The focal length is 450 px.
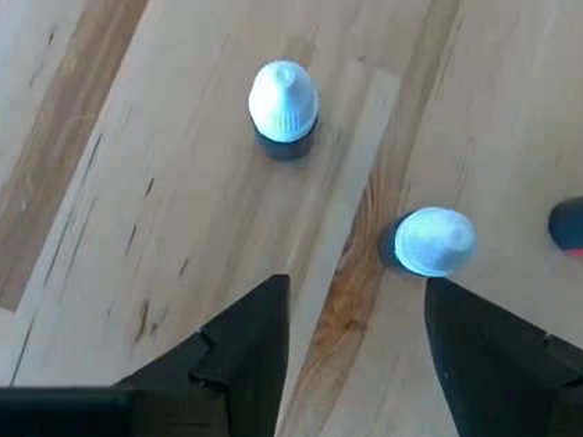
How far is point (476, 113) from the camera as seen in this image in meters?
0.15

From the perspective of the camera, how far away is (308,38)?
0.500 ft

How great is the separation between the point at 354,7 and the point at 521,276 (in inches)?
4.23

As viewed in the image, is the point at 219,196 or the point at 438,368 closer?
the point at 438,368

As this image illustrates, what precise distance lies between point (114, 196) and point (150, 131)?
24 mm

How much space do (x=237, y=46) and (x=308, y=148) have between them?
0.141 ft

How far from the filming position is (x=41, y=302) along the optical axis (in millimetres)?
143

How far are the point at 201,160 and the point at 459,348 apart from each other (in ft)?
0.32

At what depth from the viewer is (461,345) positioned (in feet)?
0.27

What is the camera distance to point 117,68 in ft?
0.49

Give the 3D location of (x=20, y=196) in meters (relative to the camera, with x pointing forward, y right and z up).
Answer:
(0.146, -0.084, 0.007)

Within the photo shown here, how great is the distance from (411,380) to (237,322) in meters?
0.09

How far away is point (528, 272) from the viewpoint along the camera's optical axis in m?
0.14

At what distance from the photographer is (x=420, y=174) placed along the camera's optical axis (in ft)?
0.48

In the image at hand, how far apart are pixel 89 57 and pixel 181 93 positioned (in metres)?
0.03

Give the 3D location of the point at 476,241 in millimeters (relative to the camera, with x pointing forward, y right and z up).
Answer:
(146, 62, -8)

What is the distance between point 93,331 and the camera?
0.14 m

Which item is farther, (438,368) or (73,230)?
(73,230)

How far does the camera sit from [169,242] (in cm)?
14.5

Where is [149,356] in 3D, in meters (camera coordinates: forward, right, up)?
(0.142, -0.043, -0.043)
